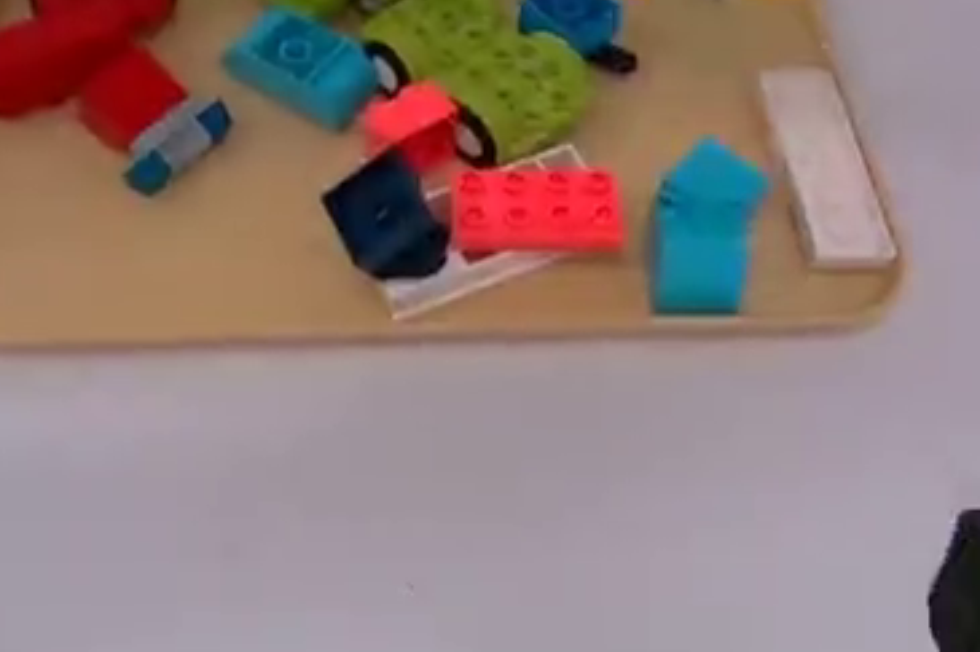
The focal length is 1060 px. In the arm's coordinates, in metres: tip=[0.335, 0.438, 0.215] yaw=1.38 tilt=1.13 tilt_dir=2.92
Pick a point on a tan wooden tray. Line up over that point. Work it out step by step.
Tan wooden tray: pixel (38, 250)
Where the gripper would land: below the image
Error right in the image ~ -0.143 m
Error up in the image ~ 0.204 m
Image right, in the arm's axes = (cos(yaw), sin(yaw)) = (cos(1.38), sin(1.38)) = (0.190, 0.982)
Image up, in the arm's axes = (-sin(yaw), cos(yaw)) = (-0.982, 0.190)
Move = error right * image right + error up * image up = -0.143 * (0.190, 0.982) + 0.204 * (-0.982, 0.190) = (-0.227, -0.102) m
Goal = tip + move = (0.335, 0.438) + (-0.227, -0.102) = (0.108, 0.336) m
Distance to move = sqrt((-0.227)**2 + (-0.102)**2) = 0.249 m
Already lined up (within 0.02 m)? 0.249 >= 0.02, so no
